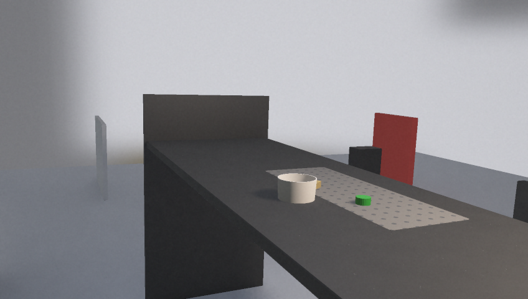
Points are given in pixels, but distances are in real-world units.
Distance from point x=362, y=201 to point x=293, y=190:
17 cm
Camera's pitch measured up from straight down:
81 degrees
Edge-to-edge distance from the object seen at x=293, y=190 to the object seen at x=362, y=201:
10 cm
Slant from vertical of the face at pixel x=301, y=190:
3 degrees
